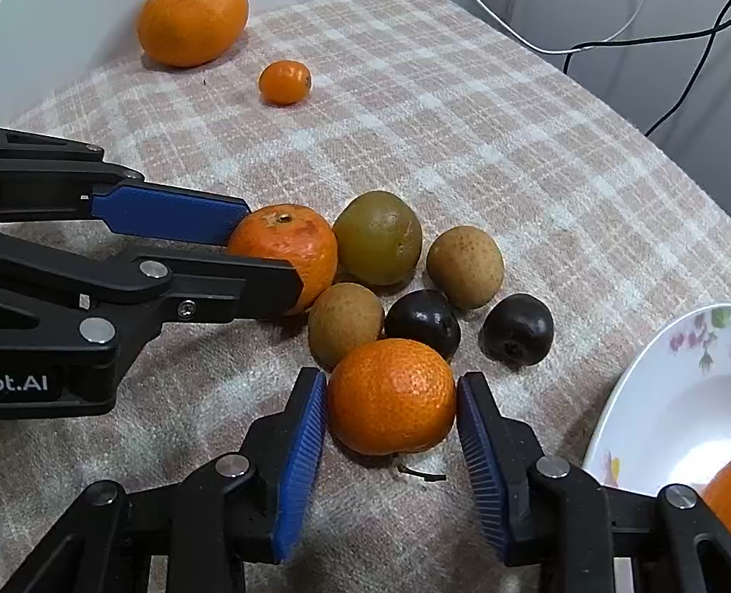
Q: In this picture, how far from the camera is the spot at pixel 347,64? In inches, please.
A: The camera is 9.5 in from the spot at pixel 347,64.
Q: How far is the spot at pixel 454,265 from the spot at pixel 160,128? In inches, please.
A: Best guess: 6.5 in.
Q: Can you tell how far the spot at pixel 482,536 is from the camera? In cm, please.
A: About 11.8 cm from the camera.
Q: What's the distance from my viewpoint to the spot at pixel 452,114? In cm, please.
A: Somewhere near 21.9 cm.
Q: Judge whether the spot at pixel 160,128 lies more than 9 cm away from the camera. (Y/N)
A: Y.
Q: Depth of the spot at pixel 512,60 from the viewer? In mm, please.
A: Roughly 258 mm from the viewpoint.
